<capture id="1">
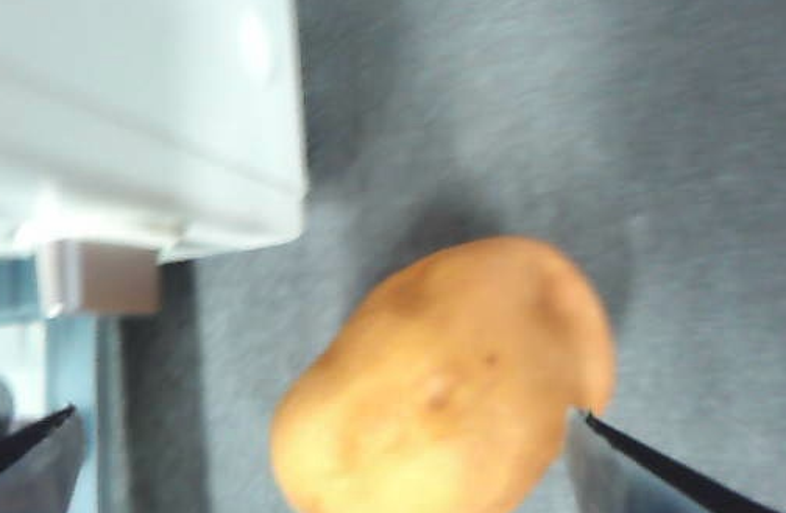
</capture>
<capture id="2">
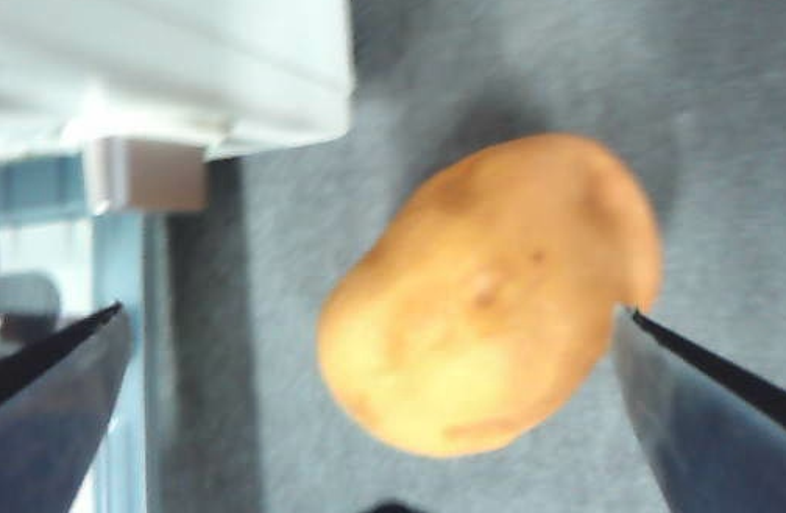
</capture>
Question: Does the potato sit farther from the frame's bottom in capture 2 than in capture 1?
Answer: Yes.

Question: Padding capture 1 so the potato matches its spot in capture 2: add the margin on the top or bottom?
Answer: Bottom.

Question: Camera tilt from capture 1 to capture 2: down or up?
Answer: Down.

